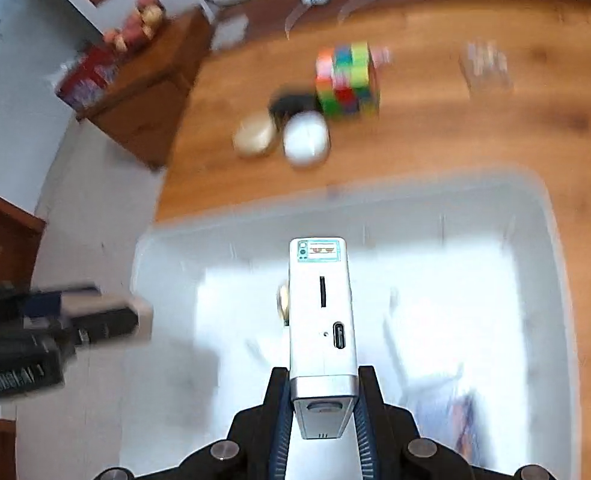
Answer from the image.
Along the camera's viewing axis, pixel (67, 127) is 2.09 m out.
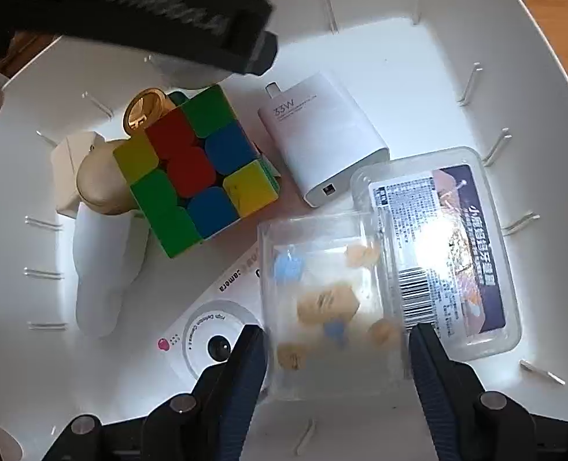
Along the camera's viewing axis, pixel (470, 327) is 0.12 m out.
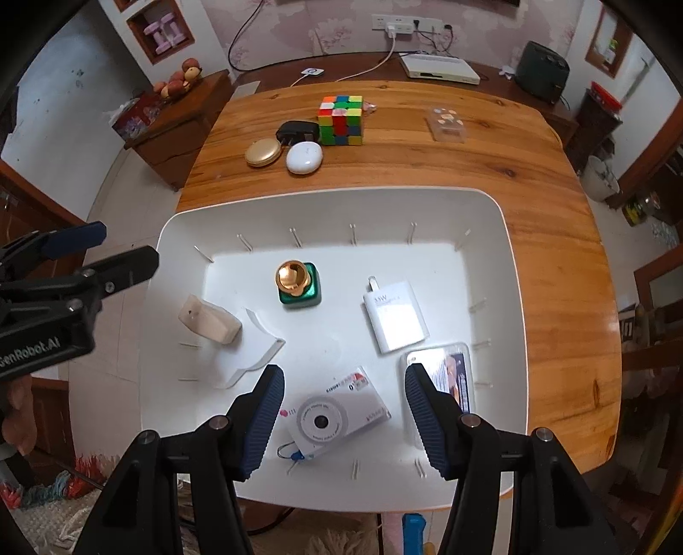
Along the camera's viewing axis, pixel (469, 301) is 0.24 m out.
